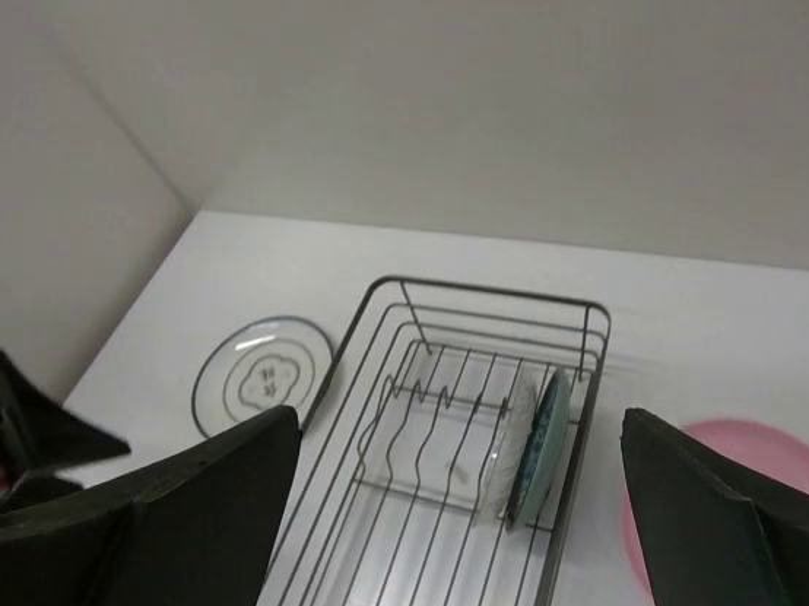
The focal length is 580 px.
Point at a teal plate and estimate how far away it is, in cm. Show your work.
Pixel: (546, 438)
Endpoints: (519, 525), (566, 379)
Apparent span = √((566 − 519)² + (525 − 379)²) = 153 px
Real span ≈ 12.4 cm
Depth = focal length × real span / apparent span = 580 × 12.4 / 153 = 47.0 cm
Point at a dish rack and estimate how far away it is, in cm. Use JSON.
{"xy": [397, 597], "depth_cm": 52.4}
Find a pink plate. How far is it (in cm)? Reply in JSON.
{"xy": [757, 446], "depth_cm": 52.5}
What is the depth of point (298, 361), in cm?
69.6
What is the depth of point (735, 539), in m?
0.083
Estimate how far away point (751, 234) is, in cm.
60.6
